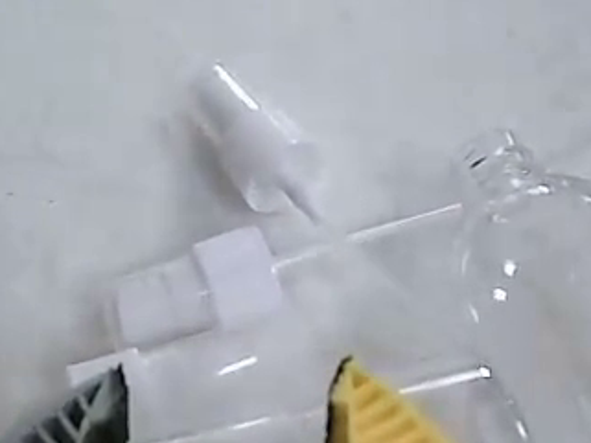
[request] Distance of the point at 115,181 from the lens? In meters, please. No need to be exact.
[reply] approximately 0.23 m
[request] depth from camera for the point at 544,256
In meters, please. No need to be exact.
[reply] approximately 0.22 m
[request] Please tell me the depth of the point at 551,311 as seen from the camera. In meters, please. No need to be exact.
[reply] approximately 0.21 m
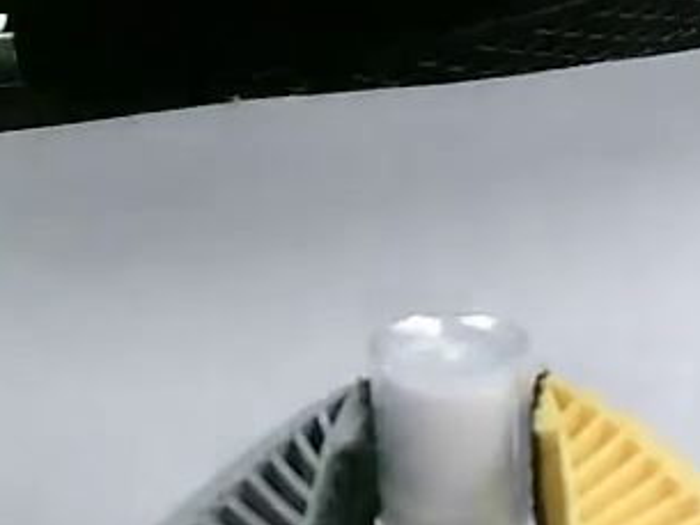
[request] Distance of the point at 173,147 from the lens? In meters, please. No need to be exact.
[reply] approximately 0.38 m
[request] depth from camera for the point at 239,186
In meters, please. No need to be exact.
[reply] approximately 0.37 m
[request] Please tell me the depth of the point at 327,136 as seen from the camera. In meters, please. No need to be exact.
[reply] approximately 0.38 m
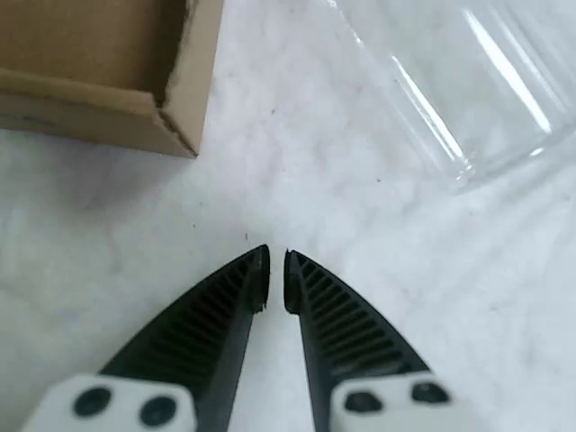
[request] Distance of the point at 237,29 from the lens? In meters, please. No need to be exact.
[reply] approximately 0.18 m
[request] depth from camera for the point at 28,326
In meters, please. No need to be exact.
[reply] approximately 0.17 m
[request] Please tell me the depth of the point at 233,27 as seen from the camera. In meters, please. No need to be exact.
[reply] approximately 0.18 m
